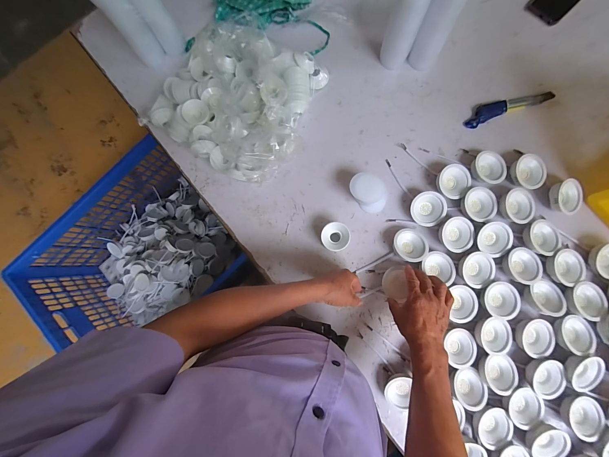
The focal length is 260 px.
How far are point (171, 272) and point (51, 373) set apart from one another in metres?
0.934

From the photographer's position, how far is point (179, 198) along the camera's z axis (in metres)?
1.312

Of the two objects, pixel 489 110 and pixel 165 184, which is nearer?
pixel 489 110

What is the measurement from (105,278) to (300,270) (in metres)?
1.412

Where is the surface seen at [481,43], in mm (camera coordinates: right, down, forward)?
(419, -439, 619)

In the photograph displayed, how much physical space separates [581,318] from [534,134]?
0.396 metres

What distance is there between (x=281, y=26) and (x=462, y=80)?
464 mm

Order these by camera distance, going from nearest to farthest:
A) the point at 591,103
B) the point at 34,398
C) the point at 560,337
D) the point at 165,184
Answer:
1. the point at 34,398
2. the point at 560,337
3. the point at 591,103
4. the point at 165,184

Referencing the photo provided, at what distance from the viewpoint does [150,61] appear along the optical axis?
0.658 meters

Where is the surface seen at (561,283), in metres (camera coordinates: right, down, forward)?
(0.516, 0.111, 0.525)

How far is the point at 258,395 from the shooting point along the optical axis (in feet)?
0.819

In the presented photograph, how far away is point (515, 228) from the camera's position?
1.805 feet

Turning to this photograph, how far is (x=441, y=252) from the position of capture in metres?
0.554

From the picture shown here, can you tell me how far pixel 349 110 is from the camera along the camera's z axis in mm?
625

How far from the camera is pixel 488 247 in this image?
556 millimetres

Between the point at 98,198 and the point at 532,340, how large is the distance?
4.850 feet

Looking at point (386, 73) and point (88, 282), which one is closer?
point (386, 73)

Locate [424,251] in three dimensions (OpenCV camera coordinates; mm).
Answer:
(250, 49, 545)

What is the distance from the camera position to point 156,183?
4.179ft

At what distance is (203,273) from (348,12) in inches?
40.67

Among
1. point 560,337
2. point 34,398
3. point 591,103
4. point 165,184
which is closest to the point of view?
point 34,398

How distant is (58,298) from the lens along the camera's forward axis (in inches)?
43.90
